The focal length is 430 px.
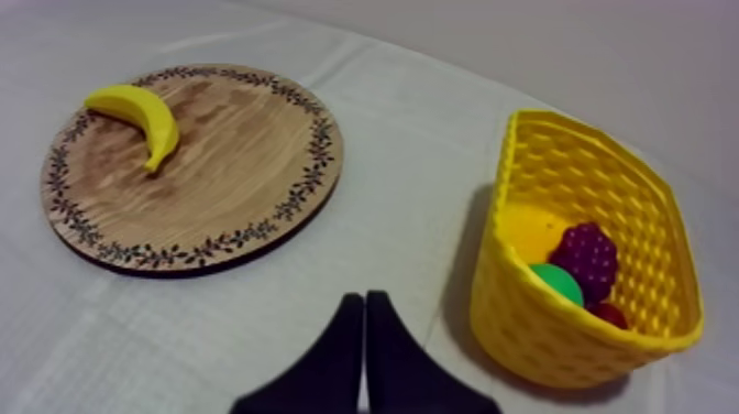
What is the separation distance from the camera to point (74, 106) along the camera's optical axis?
39.4cm

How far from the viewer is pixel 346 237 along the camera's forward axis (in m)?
0.349

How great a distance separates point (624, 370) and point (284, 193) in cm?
29.5

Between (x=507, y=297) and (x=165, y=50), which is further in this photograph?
(x=165, y=50)

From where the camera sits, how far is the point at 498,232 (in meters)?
0.235

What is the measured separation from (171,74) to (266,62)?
12.7 cm

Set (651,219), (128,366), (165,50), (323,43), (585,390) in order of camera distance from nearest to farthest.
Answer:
(128,366), (585,390), (651,219), (165,50), (323,43)

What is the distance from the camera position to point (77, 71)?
17.49 inches

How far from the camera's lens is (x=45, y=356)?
0.701 feet

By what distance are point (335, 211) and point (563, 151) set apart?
21.9 centimetres

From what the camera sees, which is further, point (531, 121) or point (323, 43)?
point (323, 43)

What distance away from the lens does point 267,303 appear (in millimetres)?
291

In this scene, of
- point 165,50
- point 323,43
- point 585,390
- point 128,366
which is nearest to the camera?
point 128,366

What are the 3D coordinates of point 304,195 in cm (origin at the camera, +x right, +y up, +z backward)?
(-6.4, 1.1, -35.4)

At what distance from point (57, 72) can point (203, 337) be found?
45.3 cm

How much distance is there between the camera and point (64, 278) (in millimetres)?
258

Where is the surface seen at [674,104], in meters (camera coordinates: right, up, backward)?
(0.445, 0.159, -0.524)

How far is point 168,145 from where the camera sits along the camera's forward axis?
0.356 meters

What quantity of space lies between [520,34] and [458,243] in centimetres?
37.0

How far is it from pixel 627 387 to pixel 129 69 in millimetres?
646

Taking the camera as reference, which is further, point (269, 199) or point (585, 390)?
point (269, 199)

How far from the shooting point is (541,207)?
0.414m

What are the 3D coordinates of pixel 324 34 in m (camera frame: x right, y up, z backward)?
(-0.085, 0.263, -0.607)
